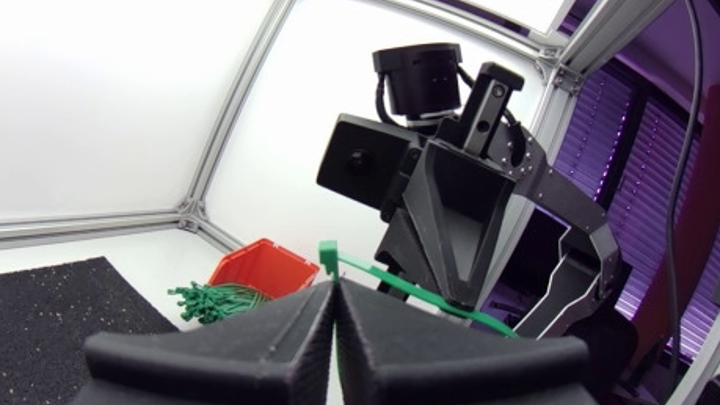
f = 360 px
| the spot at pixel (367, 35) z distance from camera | 805 mm |
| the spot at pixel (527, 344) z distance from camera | 45 mm |
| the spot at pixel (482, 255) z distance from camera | 132 mm |
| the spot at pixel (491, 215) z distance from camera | 154 mm |
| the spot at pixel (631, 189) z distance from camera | 2112 mm |
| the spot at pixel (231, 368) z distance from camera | 38 mm |
